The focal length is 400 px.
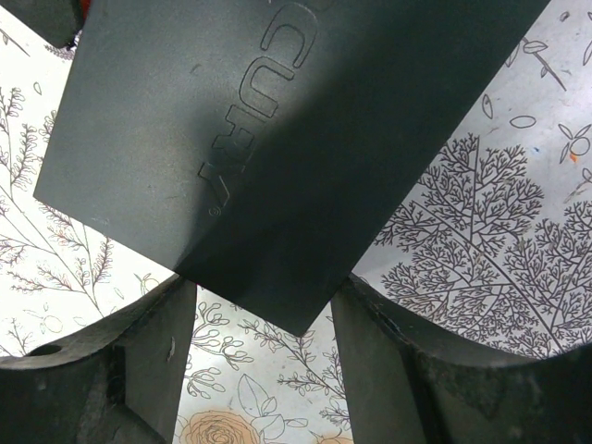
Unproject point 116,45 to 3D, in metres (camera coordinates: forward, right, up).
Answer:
(0.104, -0.048, 0.047)

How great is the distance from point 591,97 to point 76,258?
0.620 feet

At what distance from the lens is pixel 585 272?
14.8 centimetres

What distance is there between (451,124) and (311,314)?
0.070 metres

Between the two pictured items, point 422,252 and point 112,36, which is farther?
point 422,252

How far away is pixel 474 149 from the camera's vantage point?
0.134m

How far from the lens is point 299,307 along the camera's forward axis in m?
0.130

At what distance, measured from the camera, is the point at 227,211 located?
0.119 meters

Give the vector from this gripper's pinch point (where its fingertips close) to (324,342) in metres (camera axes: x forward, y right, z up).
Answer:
(0.017, 0.024, -0.030)

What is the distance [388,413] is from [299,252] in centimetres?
5.4

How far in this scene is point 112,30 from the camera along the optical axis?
0.336 feet

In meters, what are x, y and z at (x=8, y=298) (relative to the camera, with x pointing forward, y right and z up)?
(0.166, -0.128, -0.034)

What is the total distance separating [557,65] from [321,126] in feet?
0.245

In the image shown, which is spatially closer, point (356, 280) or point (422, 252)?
point (356, 280)

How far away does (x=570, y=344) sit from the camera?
0.160 m

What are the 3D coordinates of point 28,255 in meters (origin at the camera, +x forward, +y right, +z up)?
(0.158, -0.112, -0.014)

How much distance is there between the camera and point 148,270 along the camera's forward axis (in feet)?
0.517

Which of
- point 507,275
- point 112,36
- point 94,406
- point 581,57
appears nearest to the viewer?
point 94,406

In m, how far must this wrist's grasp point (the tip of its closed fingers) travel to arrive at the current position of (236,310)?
0.024

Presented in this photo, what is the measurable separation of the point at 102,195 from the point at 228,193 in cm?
4.0

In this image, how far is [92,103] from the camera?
109mm

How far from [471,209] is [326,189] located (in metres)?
0.058

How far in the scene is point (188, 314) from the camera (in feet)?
0.426

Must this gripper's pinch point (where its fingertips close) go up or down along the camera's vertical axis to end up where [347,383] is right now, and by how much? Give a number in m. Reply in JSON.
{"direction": "down", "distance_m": 0.028}

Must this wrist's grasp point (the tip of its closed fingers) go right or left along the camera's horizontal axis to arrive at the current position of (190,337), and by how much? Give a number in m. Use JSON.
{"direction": "left", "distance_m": 0.023}

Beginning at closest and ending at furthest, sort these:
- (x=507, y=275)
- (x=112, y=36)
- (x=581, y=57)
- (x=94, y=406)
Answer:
(x=94, y=406) → (x=112, y=36) → (x=581, y=57) → (x=507, y=275)

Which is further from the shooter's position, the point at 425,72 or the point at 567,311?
the point at 567,311
